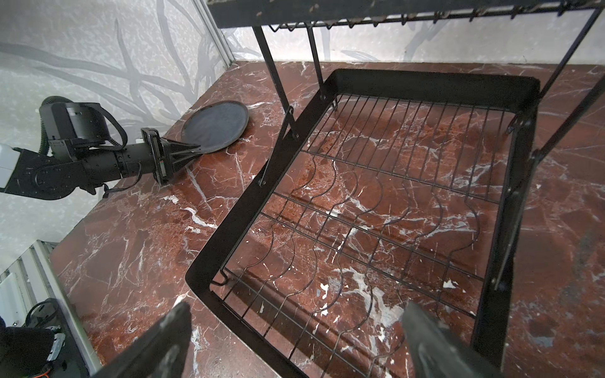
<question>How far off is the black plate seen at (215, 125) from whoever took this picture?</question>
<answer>54.3 centimetres</answer>
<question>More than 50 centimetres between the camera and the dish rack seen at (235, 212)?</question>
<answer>no</answer>
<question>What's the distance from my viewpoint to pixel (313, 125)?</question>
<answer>39.3 centimetres</answer>
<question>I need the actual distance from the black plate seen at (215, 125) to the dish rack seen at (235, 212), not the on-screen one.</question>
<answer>33.2 centimetres</answer>
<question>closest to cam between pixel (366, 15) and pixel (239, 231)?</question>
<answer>pixel (366, 15)</answer>
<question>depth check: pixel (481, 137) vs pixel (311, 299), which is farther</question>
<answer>pixel (481, 137)</answer>
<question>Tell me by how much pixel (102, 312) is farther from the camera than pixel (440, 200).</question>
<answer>6.7 centimetres</answer>
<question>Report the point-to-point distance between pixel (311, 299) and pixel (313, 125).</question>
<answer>27.1 centimetres</answer>
